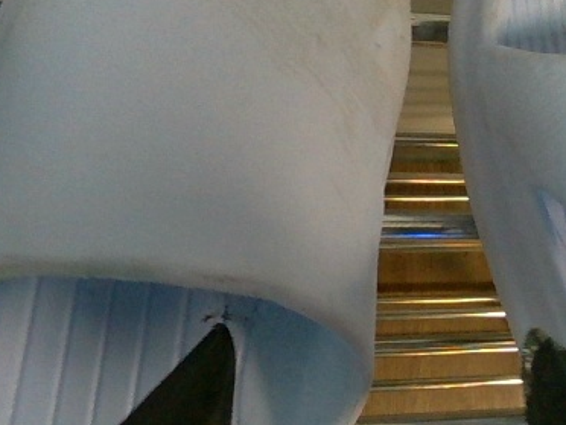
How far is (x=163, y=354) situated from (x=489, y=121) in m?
0.10

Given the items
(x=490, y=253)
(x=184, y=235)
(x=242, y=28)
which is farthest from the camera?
(x=490, y=253)

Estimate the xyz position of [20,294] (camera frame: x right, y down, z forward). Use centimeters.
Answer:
(-5.8, 1.8, 13.7)

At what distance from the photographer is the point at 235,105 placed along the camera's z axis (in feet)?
0.39

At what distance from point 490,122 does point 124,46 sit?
0.09m

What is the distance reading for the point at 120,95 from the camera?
0.12m

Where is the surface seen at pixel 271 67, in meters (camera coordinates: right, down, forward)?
(-0.002, -0.030, 0.125)

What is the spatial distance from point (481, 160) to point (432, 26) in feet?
0.14

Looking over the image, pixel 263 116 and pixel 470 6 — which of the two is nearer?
pixel 263 116

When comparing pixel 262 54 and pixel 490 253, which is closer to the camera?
pixel 262 54

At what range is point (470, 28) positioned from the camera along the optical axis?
165 millimetres

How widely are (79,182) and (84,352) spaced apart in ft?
0.16

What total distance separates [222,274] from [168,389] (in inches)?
0.95

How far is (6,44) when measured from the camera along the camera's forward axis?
13.2 cm

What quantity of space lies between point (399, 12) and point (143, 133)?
7.4cm

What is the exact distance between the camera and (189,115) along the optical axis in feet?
0.38

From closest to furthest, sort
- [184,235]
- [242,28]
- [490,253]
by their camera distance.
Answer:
[184,235], [242,28], [490,253]

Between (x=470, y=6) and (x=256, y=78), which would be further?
(x=470, y=6)

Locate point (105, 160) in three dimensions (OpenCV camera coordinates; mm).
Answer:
(-32, -9, 111)

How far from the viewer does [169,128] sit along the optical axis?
11.4cm

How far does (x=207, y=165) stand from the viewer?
111 mm

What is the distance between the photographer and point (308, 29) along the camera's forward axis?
13.2 cm

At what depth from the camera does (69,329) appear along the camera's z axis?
0.14 m
